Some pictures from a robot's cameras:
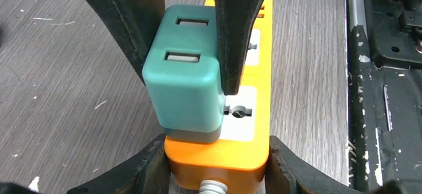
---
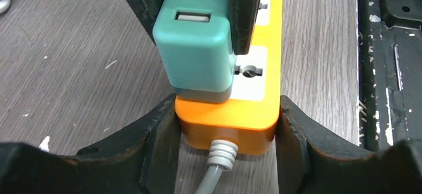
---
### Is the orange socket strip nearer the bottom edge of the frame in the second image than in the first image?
No.

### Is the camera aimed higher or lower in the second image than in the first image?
Lower.

